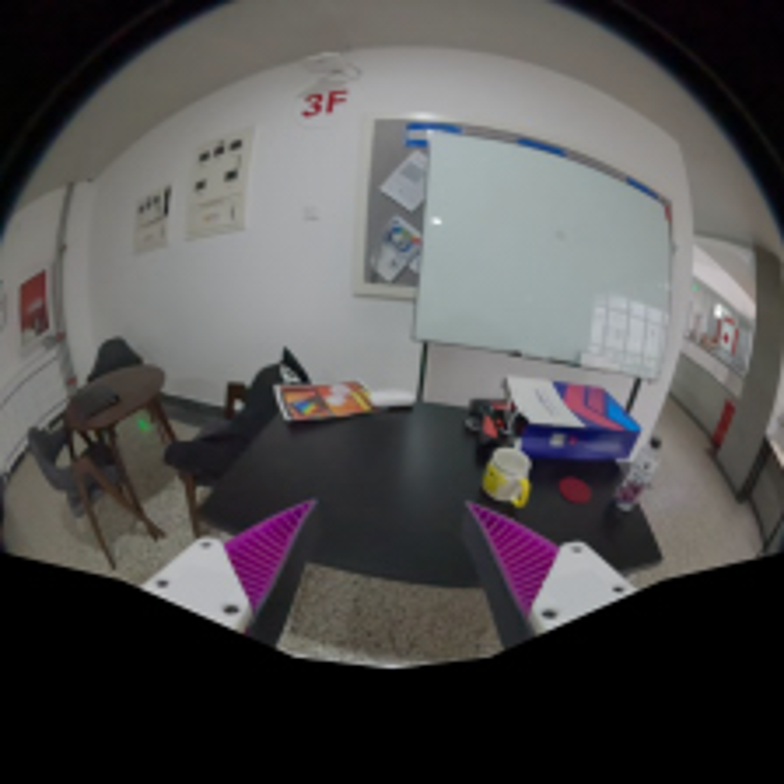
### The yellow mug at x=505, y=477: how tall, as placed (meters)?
It's 0.084 m tall.

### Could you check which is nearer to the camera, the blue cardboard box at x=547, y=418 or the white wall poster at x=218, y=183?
The blue cardboard box, it seems.

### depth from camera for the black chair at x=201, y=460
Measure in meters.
The depth is 0.881 m.

